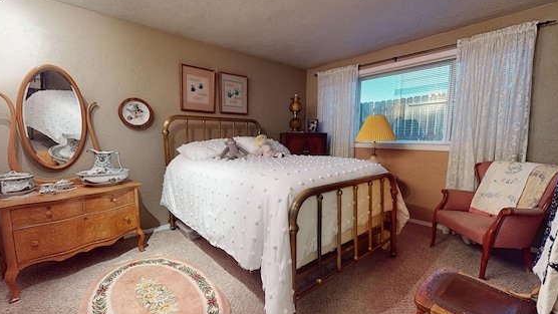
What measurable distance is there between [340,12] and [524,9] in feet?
5.84

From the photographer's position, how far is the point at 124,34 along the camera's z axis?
2569mm

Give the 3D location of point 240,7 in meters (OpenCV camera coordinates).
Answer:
(-0.37, -1.41, 2.28)

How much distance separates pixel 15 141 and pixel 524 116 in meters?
4.74

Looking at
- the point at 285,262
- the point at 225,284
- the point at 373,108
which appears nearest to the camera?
the point at 285,262

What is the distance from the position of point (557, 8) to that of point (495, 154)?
4.57ft

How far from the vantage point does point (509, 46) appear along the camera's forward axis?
2383mm

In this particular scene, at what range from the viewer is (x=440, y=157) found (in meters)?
2.92

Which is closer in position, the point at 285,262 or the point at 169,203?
the point at 285,262

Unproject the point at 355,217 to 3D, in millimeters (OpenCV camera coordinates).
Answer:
(572, 452, 1709)

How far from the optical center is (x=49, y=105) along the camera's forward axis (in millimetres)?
2202

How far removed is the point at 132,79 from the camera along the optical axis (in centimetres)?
264

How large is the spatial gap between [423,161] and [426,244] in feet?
3.69

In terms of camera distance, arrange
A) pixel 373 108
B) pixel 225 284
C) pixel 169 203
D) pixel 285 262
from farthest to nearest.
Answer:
pixel 373 108, pixel 169 203, pixel 225 284, pixel 285 262

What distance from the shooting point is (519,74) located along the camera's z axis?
234cm

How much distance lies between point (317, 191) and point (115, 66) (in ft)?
8.38

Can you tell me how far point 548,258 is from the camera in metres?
0.78

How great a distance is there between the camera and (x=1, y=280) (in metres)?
1.83

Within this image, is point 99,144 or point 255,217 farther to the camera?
point 99,144

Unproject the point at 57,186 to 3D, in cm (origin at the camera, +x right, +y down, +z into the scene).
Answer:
(-180, 24, 189)

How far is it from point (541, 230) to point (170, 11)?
426 cm

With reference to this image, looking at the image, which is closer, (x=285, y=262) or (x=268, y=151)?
(x=285, y=262)

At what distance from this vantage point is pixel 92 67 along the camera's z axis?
7.87 ft
